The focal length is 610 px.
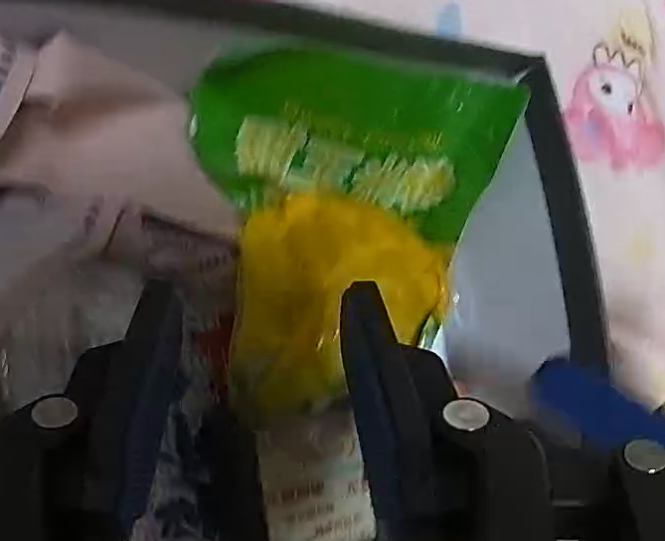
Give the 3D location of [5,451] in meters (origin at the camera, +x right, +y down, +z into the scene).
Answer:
(-0.041, 0.026, 0.070)

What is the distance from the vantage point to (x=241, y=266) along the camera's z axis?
17.4 centimetres

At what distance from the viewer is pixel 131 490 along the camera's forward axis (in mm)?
76

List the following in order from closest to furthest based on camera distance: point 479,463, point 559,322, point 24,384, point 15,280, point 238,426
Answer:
1. point 479,463
2. point 15,280
3. point 24,384
4. point 238,426
5. point 559,322

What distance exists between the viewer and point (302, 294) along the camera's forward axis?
0.541 feet

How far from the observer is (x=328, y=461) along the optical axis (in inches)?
7.87

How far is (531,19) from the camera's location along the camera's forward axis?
0.285 m

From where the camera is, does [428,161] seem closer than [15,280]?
No

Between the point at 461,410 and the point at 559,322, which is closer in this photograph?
the point at 461,410

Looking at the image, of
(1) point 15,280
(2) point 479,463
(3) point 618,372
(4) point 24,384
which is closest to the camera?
(2) point 479,463

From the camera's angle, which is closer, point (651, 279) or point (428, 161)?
point (428, 161)

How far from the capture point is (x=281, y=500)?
7.34 inches

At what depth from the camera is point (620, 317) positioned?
0.981 ft

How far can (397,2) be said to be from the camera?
10.19 inches

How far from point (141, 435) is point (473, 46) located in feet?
0.502

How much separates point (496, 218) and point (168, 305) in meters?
0.159

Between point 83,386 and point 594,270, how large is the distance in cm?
17.4

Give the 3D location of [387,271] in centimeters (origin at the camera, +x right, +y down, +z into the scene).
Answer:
(1.5, 0.1, 17.4)

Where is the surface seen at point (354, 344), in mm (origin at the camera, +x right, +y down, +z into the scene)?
(4, 13, 109)

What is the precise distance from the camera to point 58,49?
0.122 meters

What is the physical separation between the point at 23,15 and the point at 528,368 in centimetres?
20.4

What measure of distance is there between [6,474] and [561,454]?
0.074m

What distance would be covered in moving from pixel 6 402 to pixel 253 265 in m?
0.078
